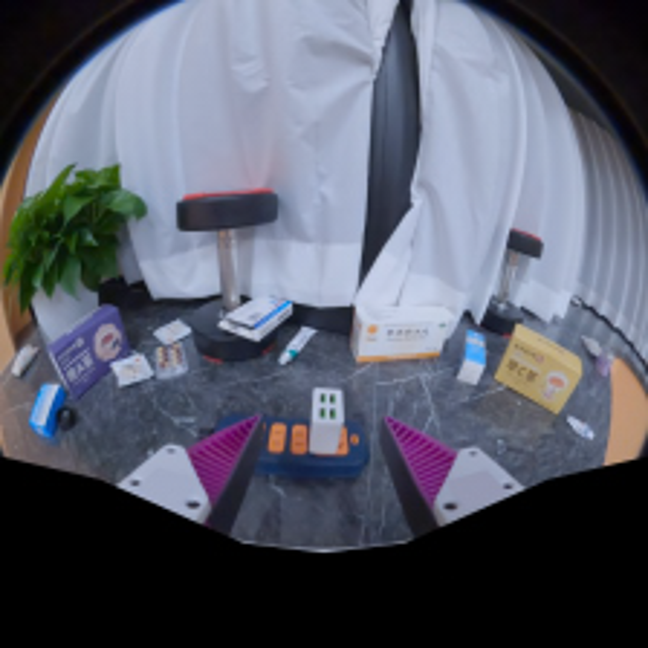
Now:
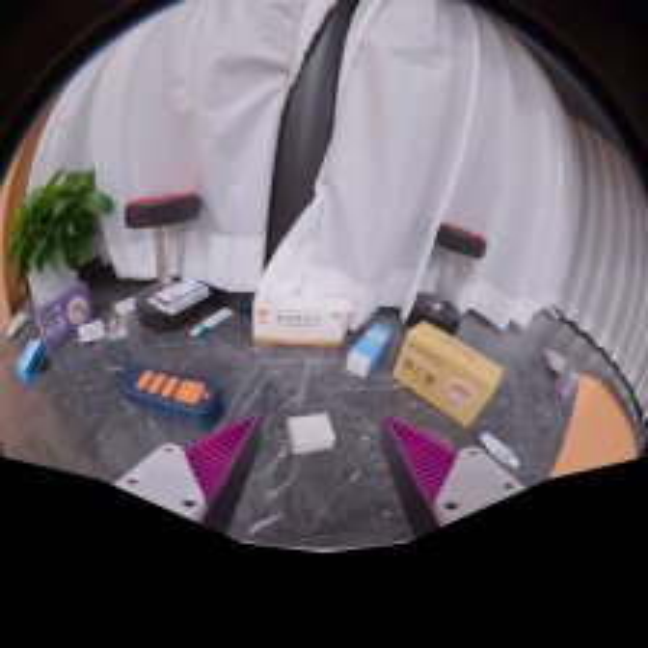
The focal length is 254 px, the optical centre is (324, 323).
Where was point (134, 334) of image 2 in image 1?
[197, 368]
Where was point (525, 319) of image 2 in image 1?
[562, 310]
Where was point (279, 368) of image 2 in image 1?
[398, 389]
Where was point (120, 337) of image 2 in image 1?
[177, 374]
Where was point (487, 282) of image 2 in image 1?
[534, 279]
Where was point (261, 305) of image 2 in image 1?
[370, 320]
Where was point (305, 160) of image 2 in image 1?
[400, 160]
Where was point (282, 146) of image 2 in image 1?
[374, 142]
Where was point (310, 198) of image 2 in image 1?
[408, 201]
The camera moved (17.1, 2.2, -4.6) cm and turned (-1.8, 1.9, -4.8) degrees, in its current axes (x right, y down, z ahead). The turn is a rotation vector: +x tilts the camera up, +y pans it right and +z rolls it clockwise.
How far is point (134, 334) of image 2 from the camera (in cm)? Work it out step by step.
Same point in image 1: (197, 368)
Lens distortion: too large to triangulate
Depth by eye ≈ 41.7 cm
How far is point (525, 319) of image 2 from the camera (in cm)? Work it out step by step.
Same point in image 1: (562, 310)
Lens distortion: too large to triangulate
Depth by eye ≈ 71.0 cm
